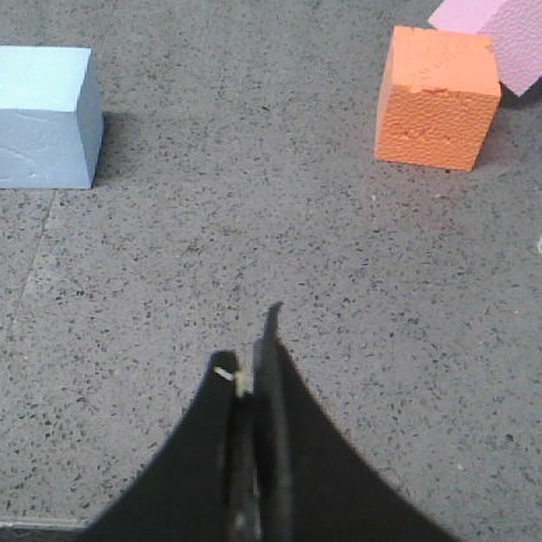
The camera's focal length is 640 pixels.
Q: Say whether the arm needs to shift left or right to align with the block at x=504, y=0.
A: Right
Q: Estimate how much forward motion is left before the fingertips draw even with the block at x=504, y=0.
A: 31.6 centimetres
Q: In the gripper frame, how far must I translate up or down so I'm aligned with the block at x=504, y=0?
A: 6.0 centimetres up
